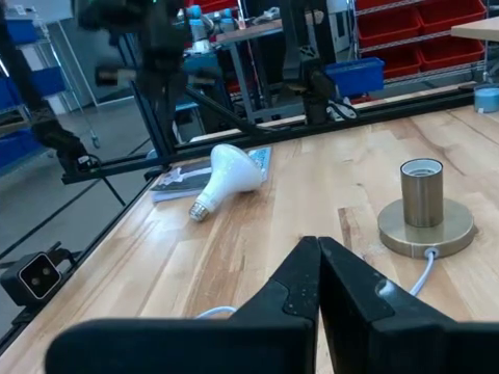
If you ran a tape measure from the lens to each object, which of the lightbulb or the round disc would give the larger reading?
The lightbulb
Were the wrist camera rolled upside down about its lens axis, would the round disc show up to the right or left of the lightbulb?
Left
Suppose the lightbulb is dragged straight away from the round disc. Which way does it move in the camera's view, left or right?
Left
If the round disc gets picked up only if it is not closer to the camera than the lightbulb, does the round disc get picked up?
No
